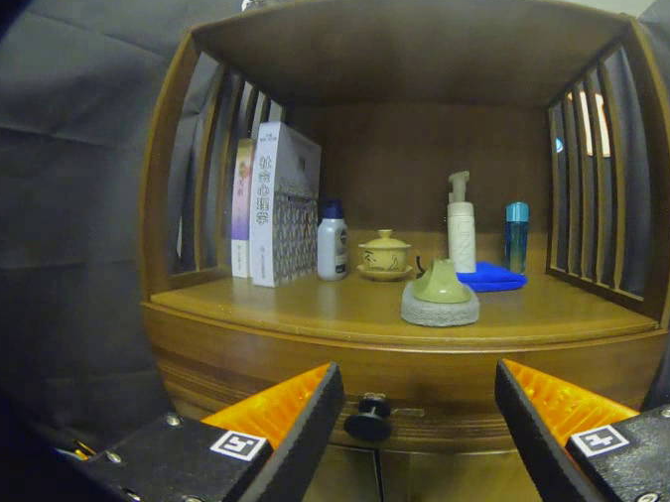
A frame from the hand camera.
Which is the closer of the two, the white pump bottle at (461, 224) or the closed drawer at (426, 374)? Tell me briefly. The closed drawer, it seems.
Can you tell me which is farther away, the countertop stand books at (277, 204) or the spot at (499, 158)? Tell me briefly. It's the spot at (499, 158).
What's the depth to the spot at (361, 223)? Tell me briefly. 59.9cm.
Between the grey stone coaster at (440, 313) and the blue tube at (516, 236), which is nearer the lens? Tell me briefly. Looks like the grey stone coaster.
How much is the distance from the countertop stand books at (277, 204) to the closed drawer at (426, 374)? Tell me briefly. They're about 30.4cm apart.
